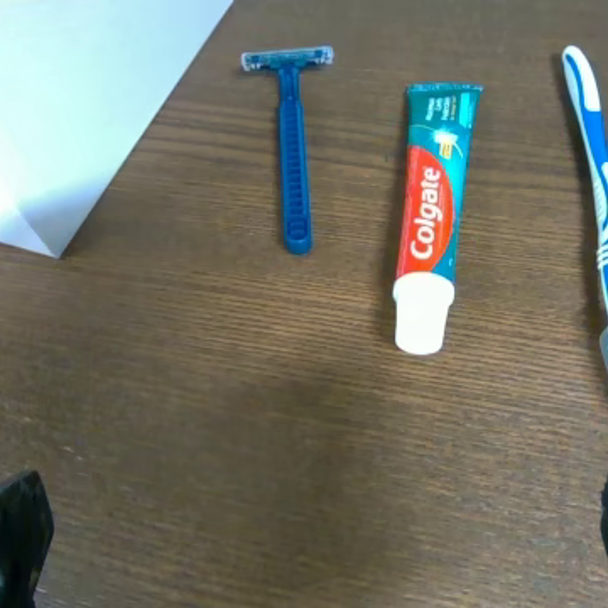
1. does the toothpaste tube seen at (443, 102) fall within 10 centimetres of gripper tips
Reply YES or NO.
NO
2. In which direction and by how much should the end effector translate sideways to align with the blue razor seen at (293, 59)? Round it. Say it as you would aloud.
Left one centimetre
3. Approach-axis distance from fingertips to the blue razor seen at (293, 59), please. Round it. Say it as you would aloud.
Twenty-three centimetres
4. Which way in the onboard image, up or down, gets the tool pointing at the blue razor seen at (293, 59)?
Up
